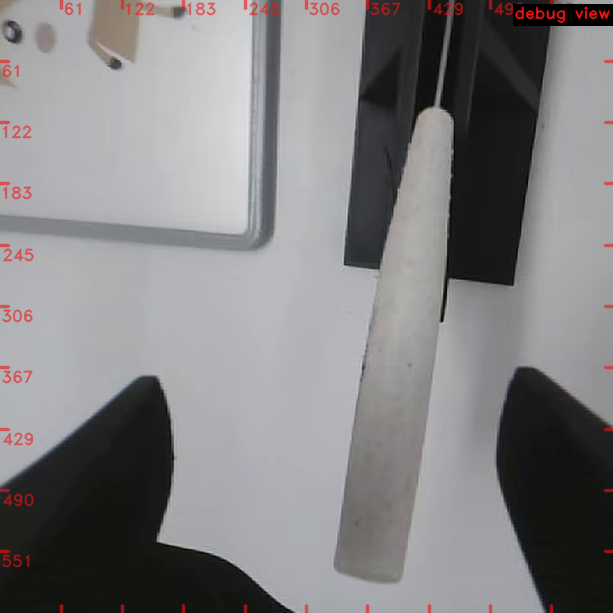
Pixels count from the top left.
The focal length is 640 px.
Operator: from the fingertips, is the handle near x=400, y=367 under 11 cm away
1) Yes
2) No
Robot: 1
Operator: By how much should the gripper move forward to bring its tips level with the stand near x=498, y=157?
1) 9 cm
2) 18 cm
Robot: 2
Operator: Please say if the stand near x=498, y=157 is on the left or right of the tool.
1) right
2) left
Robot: 1
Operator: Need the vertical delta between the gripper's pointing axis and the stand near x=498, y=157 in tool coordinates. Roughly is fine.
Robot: up by 1 cm
